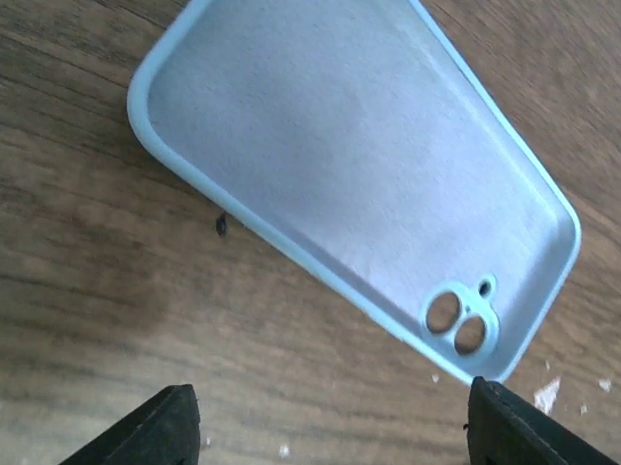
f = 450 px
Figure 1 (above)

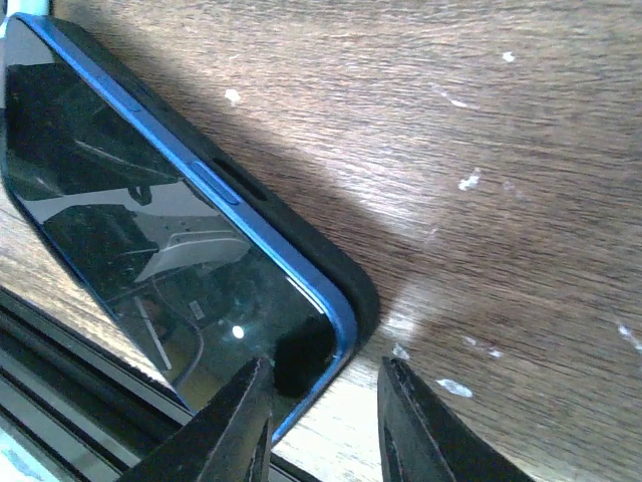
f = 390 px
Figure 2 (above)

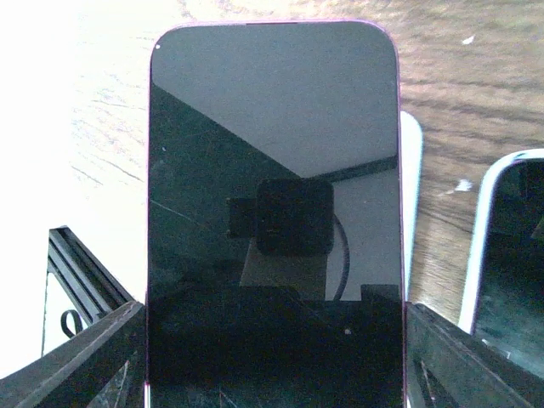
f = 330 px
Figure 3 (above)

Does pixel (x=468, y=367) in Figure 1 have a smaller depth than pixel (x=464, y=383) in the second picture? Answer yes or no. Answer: no
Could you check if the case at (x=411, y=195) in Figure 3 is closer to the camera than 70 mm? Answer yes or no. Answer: no
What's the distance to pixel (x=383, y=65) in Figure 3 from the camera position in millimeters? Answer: 87 mm
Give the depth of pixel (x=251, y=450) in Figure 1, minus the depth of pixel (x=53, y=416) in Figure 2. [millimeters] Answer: -76 mm
